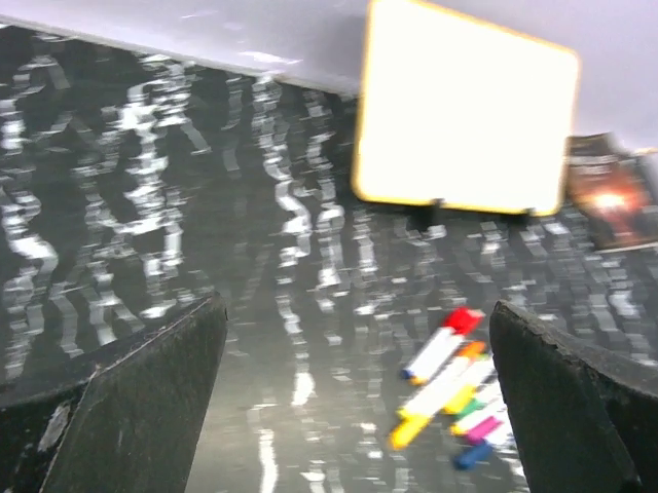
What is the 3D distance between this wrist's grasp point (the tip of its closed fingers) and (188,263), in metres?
0.276

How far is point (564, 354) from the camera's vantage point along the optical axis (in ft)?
0.296

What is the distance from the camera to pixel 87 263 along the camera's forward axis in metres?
0.364

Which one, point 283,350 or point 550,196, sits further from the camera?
point 550,196

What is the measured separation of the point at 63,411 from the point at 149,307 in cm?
31.0

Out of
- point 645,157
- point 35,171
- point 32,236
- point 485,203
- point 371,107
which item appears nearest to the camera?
point 32,236

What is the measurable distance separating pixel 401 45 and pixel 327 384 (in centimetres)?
34.5

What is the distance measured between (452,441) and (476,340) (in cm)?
10.9

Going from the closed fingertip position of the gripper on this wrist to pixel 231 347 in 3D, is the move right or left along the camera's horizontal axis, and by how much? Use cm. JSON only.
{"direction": "left", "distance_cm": 8.9}

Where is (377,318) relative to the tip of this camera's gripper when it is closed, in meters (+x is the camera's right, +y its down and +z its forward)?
(0.040, 0.051, 0.287)

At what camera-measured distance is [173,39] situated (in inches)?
19.08

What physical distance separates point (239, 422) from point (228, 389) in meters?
0.027

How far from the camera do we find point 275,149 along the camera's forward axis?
482mm

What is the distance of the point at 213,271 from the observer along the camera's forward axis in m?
0.396

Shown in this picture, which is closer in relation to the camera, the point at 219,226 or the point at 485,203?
the point at 219,226

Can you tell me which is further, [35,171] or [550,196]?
[550,196]

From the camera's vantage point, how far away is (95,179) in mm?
397

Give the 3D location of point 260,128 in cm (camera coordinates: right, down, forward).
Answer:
(-7.3, -12.7, 48.8)

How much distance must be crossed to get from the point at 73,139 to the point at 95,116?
0.105 ft

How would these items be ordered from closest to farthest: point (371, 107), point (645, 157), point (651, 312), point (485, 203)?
point (371, 107) < point (485, 203) < point (651, 312) < point (645, 157)

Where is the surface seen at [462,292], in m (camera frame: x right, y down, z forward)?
(0.150, 0.051, 0.489)

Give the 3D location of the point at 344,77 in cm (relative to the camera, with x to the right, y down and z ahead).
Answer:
(2.1, -21.1, 55.5)

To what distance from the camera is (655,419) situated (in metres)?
0.060

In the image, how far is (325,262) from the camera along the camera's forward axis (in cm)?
44.1

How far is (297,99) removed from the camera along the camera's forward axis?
0.527 meters

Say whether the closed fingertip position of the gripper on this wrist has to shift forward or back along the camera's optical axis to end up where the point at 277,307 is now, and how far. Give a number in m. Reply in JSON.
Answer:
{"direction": "forward", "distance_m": 0.254}

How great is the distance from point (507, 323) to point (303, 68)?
48.5 cm
